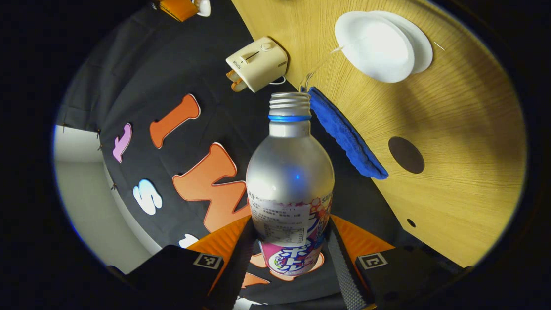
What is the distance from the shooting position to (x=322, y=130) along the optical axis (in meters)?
0.545

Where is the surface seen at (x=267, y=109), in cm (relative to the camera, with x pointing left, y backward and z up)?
(3.3, -56.3, 19.1)

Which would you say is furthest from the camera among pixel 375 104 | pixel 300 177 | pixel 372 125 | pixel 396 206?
pixel 396 206

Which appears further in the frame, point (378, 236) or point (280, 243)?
point (378, 236)

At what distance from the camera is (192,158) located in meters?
0.560

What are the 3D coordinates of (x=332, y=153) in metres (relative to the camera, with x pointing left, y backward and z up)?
(-0.199, -0.522, 0.006)

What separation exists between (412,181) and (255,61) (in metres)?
0.532

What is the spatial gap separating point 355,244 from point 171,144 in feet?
2.358

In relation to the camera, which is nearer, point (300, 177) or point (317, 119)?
point (300, 177)

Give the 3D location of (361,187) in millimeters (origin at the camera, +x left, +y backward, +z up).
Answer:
(-306, -495, -134)

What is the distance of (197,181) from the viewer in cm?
54.9

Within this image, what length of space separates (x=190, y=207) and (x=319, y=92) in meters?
0.671

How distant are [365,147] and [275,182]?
38.9 centimetres

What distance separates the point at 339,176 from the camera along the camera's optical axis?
507 mm

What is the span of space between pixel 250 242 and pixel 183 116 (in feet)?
2.127

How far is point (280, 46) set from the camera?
13.98 inches

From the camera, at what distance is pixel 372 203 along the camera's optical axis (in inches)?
18.99

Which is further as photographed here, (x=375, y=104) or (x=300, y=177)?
(x=375, y=104)

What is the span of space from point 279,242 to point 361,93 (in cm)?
30.2

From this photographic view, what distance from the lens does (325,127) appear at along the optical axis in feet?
1.716

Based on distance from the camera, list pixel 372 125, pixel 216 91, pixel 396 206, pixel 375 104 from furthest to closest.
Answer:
pixel 216 91 → pixel 396 206 → pixel 372 125 → pixel 375 104

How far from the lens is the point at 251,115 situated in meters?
0.565

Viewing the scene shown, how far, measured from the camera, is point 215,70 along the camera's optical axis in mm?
541
